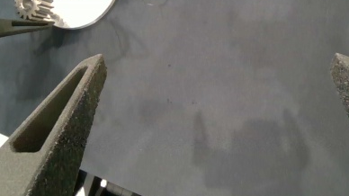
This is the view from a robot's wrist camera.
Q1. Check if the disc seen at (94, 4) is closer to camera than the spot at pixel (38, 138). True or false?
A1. false

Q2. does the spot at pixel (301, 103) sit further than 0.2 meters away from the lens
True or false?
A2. true

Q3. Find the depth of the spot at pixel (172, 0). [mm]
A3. 378 millimeters

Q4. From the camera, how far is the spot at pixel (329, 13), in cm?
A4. 32.9 centimeters

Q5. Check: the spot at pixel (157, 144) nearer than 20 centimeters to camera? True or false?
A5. false

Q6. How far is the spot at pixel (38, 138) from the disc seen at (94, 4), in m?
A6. 0.343 meters

